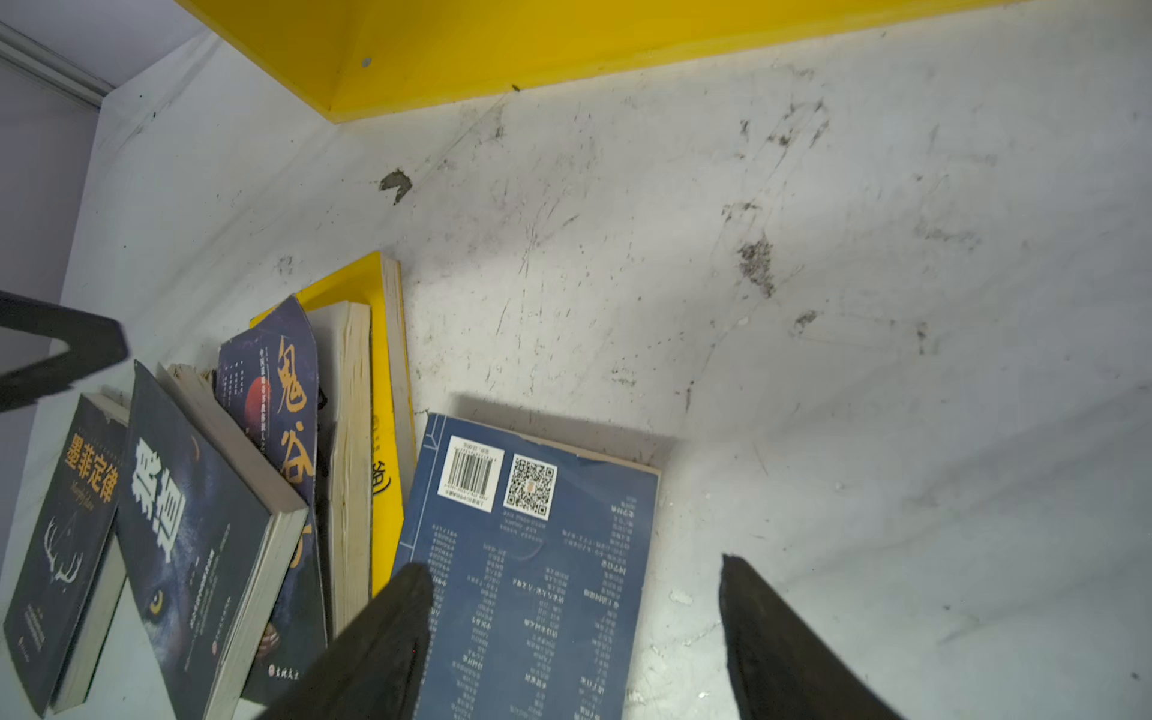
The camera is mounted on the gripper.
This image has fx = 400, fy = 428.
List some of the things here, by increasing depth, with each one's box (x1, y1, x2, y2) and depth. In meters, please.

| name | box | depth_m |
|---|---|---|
| dark blue book | [395, 415, 659, 720] | 0.195 |
| black book | [117, 363, 307, 720] | 0.242 |
| black book | [307, 302, 373, 637] | 0.243 |
| dark blue book | [215, 296, 326, 704] | 0.262 |
| yellow book | [296, 251, 416, 596] | 0.267 |
| yellow box | [178, 0, 999, 122] | 0.332 |

